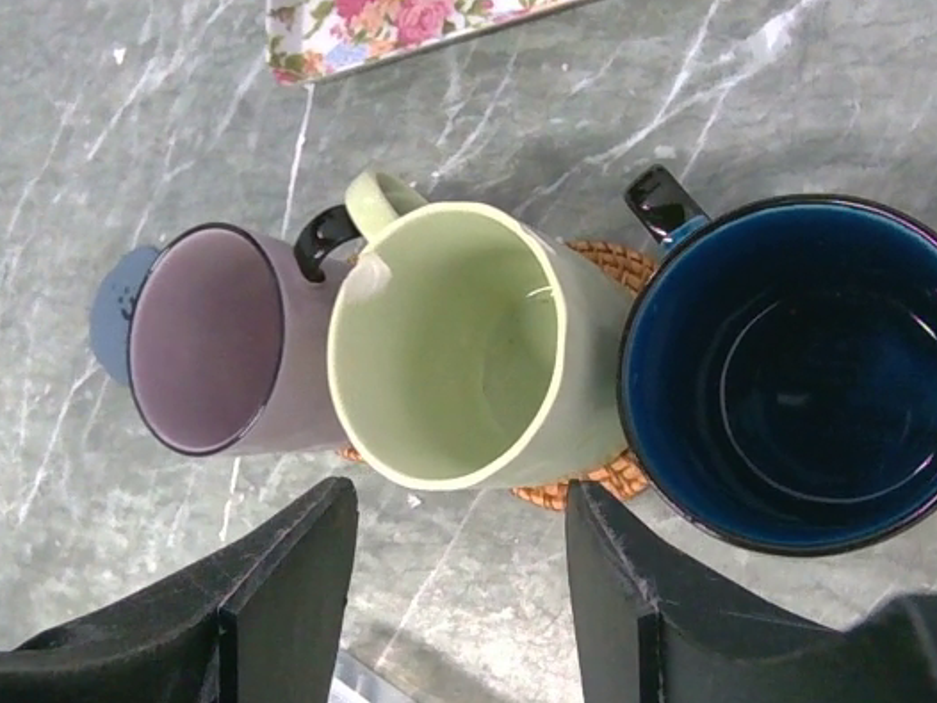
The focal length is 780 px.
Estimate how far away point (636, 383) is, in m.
0.211
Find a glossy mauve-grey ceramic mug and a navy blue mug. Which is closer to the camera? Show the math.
Glossy mauve-grey ceramic mug: at (232, 310), depth ≈ 33.0 cm
Navy blue mug: at (807, 390), depth ≈ 26.2 cm
Compare the depths: 26.2 < 33.0
Answer: navy blue mug
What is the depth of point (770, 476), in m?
0.264
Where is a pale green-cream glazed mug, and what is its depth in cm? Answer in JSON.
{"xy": [478, 315], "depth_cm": 30.1}
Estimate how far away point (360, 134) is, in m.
0.382
